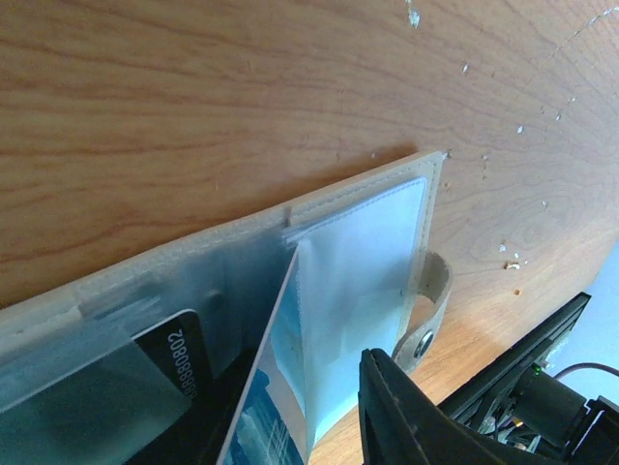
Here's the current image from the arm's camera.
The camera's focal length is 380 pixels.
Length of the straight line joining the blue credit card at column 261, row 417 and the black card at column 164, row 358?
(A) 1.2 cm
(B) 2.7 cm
B
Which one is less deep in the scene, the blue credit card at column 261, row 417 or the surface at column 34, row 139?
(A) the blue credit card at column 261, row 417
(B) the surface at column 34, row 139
B
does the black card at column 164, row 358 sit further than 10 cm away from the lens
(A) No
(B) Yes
A
